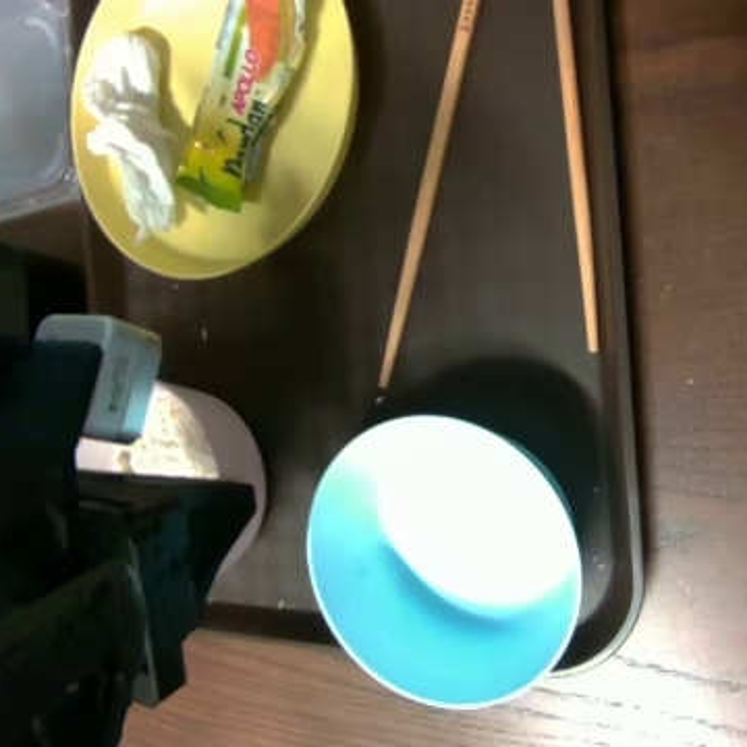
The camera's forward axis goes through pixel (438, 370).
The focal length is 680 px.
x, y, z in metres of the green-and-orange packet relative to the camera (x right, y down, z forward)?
(-0.088, -0.166, 0.337)

